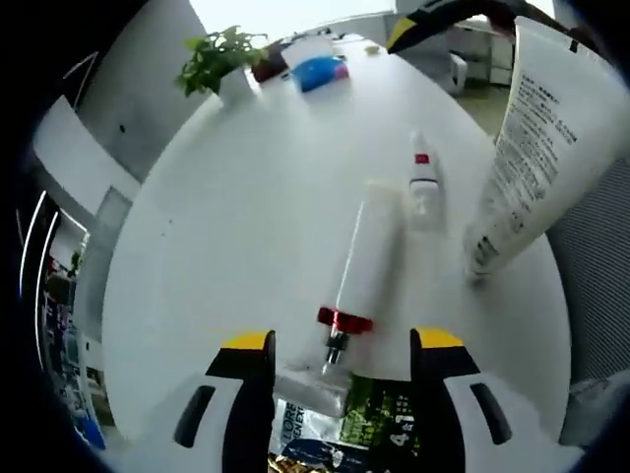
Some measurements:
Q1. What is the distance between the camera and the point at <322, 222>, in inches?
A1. Approx. 8.8 in

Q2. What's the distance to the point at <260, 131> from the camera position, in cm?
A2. Approx. 37.4 cm

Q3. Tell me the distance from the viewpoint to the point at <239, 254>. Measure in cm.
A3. Approx. 23.6 cm

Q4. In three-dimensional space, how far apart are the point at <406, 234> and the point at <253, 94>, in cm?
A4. Approx. 74.0 cm

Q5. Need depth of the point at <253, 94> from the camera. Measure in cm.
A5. Approx. 56.7 cm

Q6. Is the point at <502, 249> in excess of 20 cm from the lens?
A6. No

